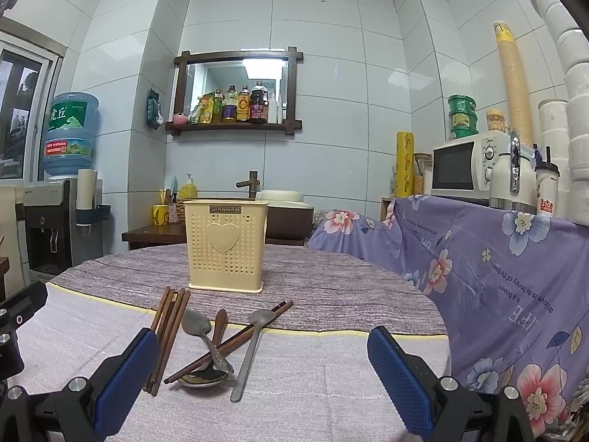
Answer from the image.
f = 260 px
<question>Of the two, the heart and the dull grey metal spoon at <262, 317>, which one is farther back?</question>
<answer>heart</answer>
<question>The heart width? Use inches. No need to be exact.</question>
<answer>2</answer>
